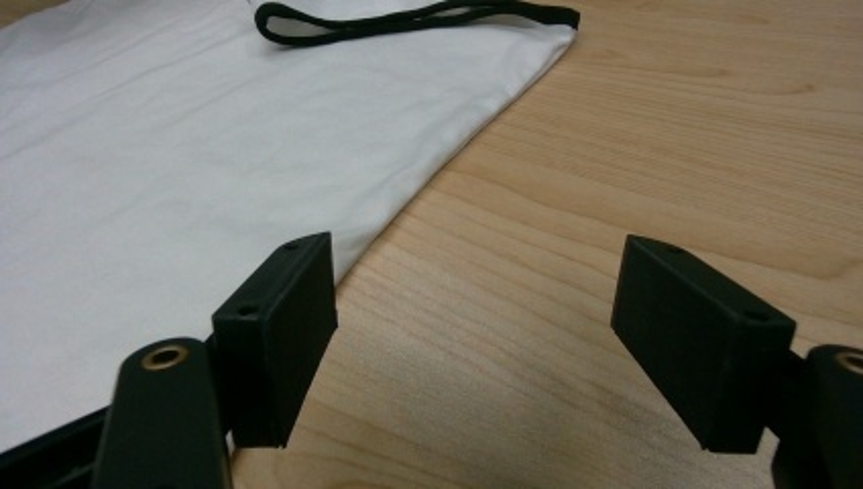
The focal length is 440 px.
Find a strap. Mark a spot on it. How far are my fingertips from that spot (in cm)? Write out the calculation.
Where the fingertips would meet: pixel (465, 270), depth: about 11.2 cm
Strap: pixel (290, 25), depth: about 25.4 cm
Ahead = object depth - fingertip depth = 25.4 - 11.2 = 14.2 cm
Right of the fingertips: about -9.0 cm
Down from the fingertips: about -13.3 cm
Distance = sqrt(ahead^2 + right^2 + down^2) = sqrt(14.2^2 + (-9.0)^2 + (-13.3)^2) = 21.4 cm
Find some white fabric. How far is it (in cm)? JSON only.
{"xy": [202, 143], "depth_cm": 19.5}
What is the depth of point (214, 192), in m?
0.174
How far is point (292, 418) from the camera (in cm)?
7.5
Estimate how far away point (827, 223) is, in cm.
14.2
